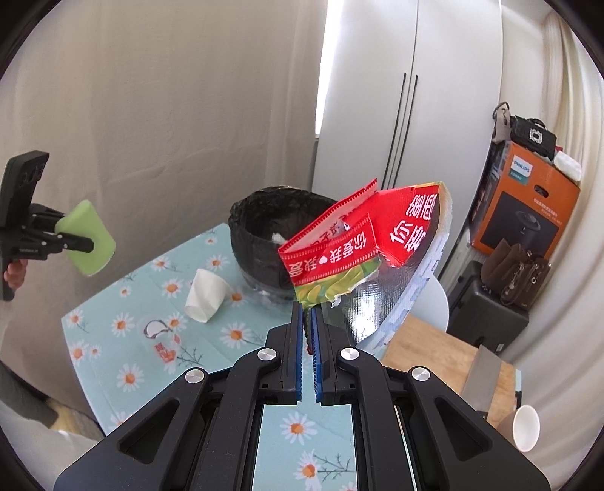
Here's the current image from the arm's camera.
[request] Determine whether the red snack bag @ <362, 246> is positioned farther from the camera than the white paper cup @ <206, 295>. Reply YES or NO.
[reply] NO
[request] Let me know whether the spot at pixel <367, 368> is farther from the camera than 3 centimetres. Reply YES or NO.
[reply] YES
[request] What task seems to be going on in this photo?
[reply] Grippers seem to be clearing rubbish off a table and into a bin.
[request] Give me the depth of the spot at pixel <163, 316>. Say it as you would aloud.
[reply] forty-one centimetres
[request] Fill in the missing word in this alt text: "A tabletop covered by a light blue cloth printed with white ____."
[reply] Daisies
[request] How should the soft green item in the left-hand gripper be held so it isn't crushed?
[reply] With a light, gentle grip
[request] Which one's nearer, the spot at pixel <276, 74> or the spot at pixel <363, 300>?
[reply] the spot at pixel <363, 300>
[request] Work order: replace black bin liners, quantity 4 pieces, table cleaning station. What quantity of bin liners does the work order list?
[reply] The work order lists 4 pieces.
